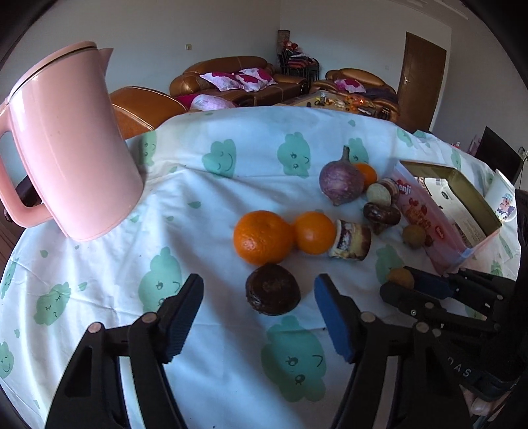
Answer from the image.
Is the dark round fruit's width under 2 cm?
nope
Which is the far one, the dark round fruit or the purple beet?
purple beet
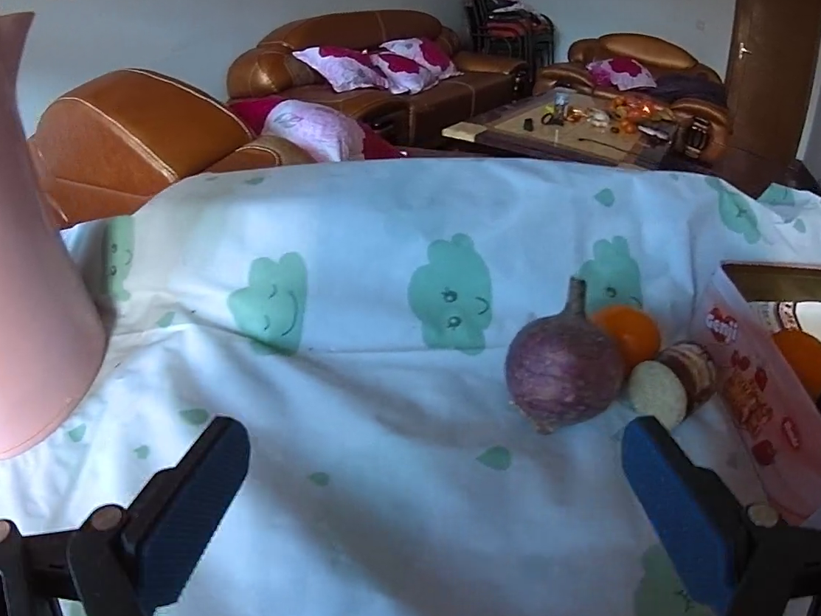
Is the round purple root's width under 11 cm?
yep
